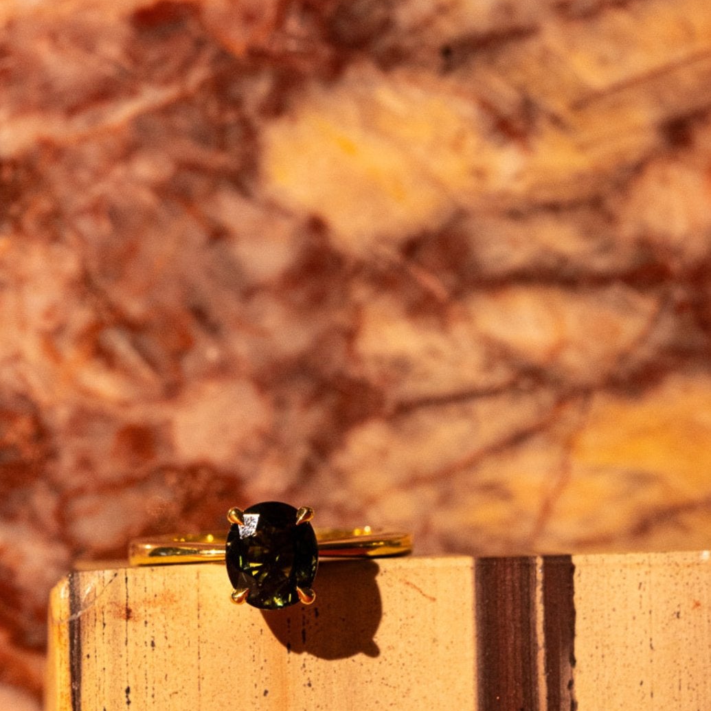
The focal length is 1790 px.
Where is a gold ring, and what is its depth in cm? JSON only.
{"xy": [271, 552], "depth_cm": 12.5}
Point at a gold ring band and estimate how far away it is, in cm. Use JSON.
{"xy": [325, 545], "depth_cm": 12.9}
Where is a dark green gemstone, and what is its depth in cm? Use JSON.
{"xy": [271, 555], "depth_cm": 12.5}
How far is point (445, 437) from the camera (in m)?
0.152
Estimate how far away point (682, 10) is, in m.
0.152
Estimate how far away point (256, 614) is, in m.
0.130
